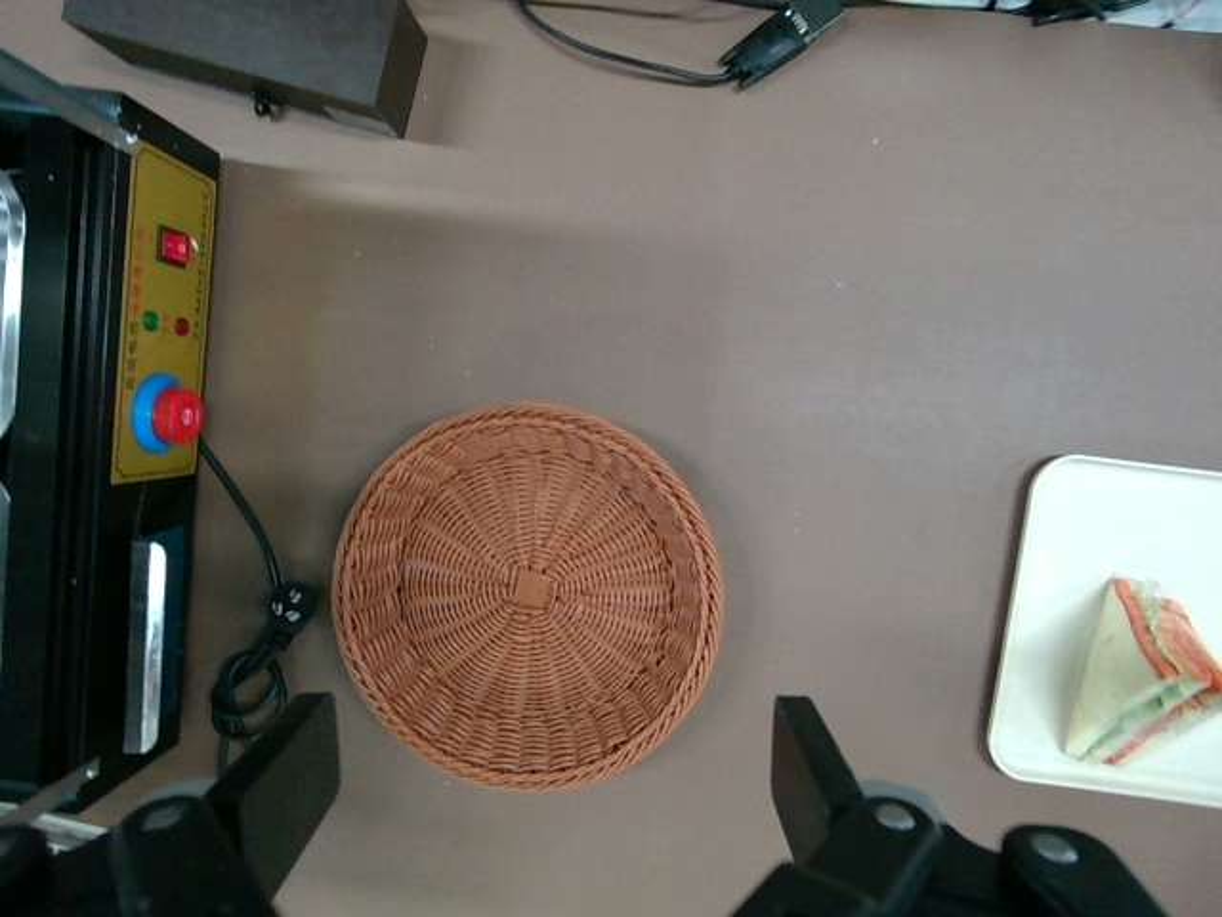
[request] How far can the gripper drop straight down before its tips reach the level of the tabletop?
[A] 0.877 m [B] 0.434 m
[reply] [B]
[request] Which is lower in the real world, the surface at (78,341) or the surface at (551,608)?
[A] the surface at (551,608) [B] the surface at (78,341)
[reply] [A]
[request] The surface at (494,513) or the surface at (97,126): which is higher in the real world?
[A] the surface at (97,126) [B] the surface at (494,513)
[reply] [A]
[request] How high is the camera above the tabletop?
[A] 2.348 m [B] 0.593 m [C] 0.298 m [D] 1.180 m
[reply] [B]
